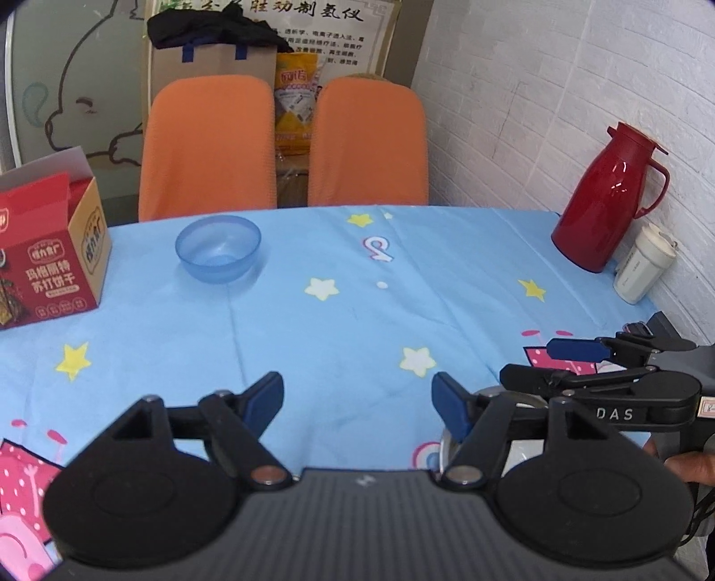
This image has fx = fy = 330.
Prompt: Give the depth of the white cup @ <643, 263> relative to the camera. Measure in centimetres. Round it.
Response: Maybe 45 cm.

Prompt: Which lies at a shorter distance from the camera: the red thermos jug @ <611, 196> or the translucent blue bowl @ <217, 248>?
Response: The translucent blue bowl, by the look of it.

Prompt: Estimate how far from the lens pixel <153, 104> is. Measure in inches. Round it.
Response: I'd say 24 in.

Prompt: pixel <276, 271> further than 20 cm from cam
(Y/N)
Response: Y

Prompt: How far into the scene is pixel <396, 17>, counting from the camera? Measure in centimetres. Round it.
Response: About 97 cm from the camera.

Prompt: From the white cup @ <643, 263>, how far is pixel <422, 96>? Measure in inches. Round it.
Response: I get 42 in.

